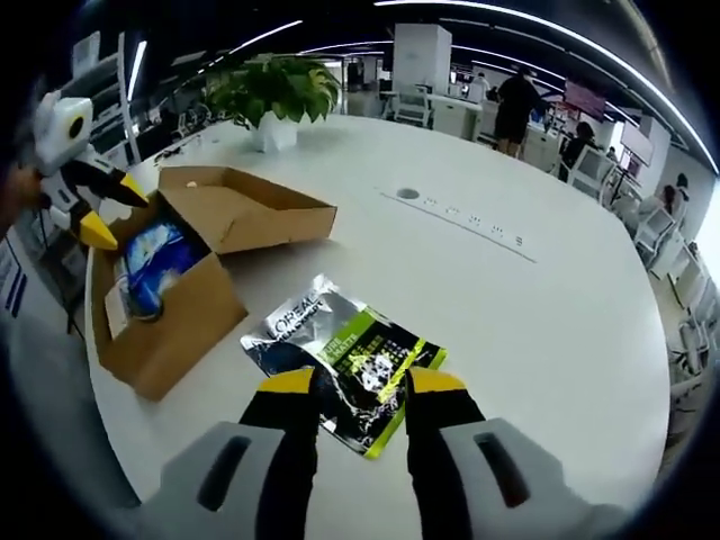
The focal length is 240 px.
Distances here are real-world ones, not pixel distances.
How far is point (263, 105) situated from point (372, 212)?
401 millimetres

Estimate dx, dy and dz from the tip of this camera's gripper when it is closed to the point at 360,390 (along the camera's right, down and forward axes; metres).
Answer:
(-0.011, 0.049, 0.051)

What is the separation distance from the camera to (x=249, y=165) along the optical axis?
53.8 cm

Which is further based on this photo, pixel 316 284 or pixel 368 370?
pixel 316 284

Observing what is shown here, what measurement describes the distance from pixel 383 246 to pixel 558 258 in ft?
1.007

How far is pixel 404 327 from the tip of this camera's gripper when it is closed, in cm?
10.2

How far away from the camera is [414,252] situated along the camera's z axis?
0.988 feet

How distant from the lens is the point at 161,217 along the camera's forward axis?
1.000 feet

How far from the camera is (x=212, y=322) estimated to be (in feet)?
0.622

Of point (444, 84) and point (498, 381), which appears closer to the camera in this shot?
point (498, 381)

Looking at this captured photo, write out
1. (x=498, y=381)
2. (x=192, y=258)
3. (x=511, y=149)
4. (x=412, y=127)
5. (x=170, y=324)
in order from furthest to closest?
(x=511, y=149) > (x=412, y=127) > (x=192, y=258) > (x=498, y=381) > (x=170, y=324)

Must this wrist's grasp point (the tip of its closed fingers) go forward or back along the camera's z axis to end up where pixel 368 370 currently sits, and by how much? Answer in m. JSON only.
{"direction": "forward", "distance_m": 0.065}

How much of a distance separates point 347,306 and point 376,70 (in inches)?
246.27

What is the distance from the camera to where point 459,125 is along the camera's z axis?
2.313m

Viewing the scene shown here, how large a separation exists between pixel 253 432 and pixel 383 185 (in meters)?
0.439

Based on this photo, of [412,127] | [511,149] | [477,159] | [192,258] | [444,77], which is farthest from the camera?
[444,77]

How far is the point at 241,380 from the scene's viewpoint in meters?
0.180

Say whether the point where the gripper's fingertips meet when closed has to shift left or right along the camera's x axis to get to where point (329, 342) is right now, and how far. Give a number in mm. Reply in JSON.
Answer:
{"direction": "left", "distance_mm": 41}

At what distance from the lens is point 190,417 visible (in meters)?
0.144

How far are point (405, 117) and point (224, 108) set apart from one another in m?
2.862

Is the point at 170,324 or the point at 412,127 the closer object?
the point at 170,324

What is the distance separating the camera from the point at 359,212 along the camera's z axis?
36.7 centimetres

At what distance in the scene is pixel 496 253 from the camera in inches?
11.88

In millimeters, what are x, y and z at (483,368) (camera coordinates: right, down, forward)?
(117, 98, 189)

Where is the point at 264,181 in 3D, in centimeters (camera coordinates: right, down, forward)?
(-15.4, -13.6, 34.5)

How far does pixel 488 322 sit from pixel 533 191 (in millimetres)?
474

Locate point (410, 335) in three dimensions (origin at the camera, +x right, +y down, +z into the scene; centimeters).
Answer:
(4.7, 6.7, 21.7)
